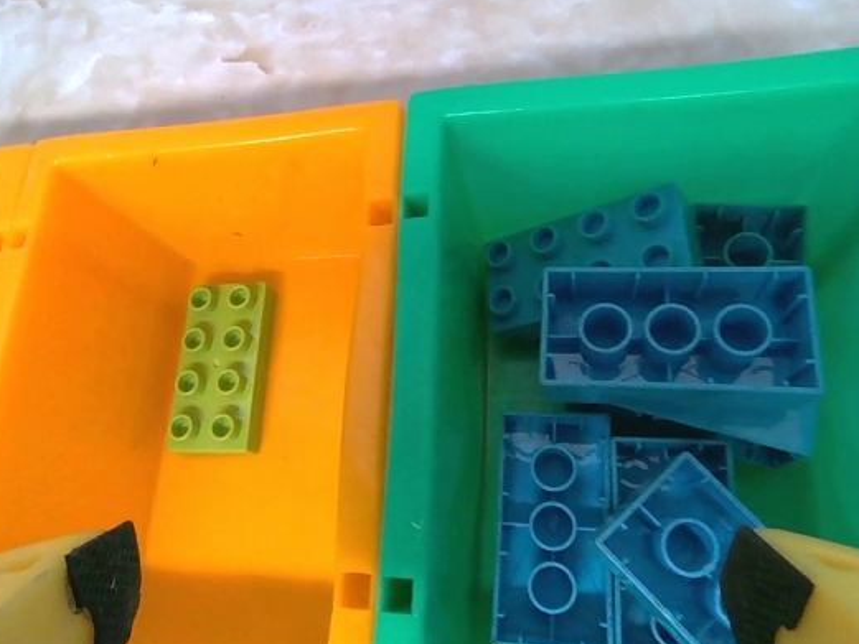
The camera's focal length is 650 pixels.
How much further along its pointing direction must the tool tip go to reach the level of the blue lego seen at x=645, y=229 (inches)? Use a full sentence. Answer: In the gripper's forward direction, the gap from the tips to the blue lego seen at x=645, y=229 measures 4.3 inches.
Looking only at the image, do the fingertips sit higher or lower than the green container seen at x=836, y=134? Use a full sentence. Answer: The fingertips are lower in the image.
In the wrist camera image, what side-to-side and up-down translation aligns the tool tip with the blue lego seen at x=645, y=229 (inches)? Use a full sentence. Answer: Getting the TCP in line with the blue lego seen at x=645, y=229 takes 2.5 inches right and 0.6 inches up.
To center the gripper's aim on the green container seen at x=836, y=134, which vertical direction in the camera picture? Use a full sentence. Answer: Aiming the end effector at the green container requires, in the camera image, a move up.
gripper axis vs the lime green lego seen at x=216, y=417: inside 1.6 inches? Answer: no
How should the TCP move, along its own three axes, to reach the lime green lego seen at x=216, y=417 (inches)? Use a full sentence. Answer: In the end effector's frame, the offset from the fingertips to the lime green lego seen at x=216, y=417 is 2.9 inches left, 2.3 inches down and 4.8 inches forward.
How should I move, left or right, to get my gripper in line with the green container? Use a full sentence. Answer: With respect to the fingers, the green container is located on the right.
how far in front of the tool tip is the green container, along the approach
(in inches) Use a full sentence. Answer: Ignoring sideways offset, the green container is ahead of the fingertips along the approach axis by 3.6 inches.
